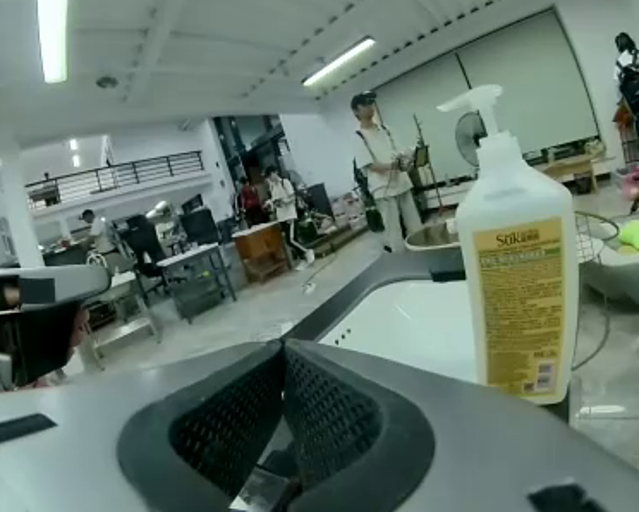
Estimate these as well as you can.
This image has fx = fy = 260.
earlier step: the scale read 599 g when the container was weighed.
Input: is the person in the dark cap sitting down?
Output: no, they're standing up.
Input: distance from camera to the pump bottle located at (x=517, y=275)? Use a full sentence.
Output: Along the camera's viewing axis, the pump bottle located at (x=517, y=275) is 0.20 m out.
Input: Identify the one closer to the camera: the spot at (x=222, y=342) or the spot at (x=251, y=299). Use a full sentence.
Output: In this photo, of the spot at (x=222, y=342) and the spot at (x=251, y=299), the one closer to the camera is the spot at (x=222, y=342).
Input: camera to the spot at (x=256, y=105) distance pls
Use a full sentence.
Output: The spot at (x=256, y=105) sits 3.82 m from the camera.
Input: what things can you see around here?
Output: a pump bottle, gripper jaws, people, desks, chairs, a fan, ceiling lights
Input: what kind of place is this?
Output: a big indoor workshop or lab space
Input: At what distance from the camera does the spot at (x=272, y=232) appear? Use a full sentence.
Output: From the lens, the spot at (x=272, y=232) is about 3.53 m away.
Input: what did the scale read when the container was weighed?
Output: it read 599 g.
